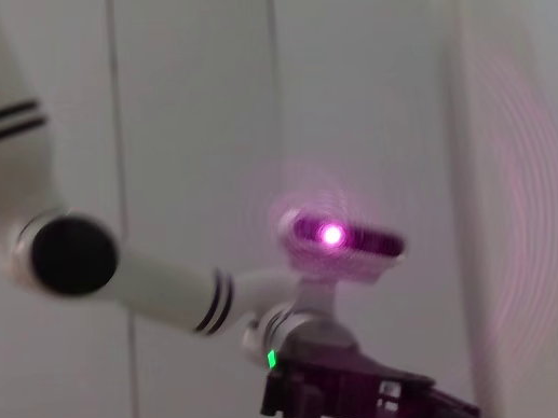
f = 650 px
- depth to the surface at x=429, y=244: 5 ft
- the surface at x=444, y=318 distance from viewpoint: 5 ft
- the surface at x=376, y=347 camera depth: 5 ft
- estimated 3D distance, the surface at x=429, y=244 to the surface at x=86, y=36: 3 ft
- measured depth of the surface at x=133, y=92: 5 ft
- the surface at x=288, y=164 distance to camera: 5 ft
- the surface at x=15, y=329 camera range: 5 ft
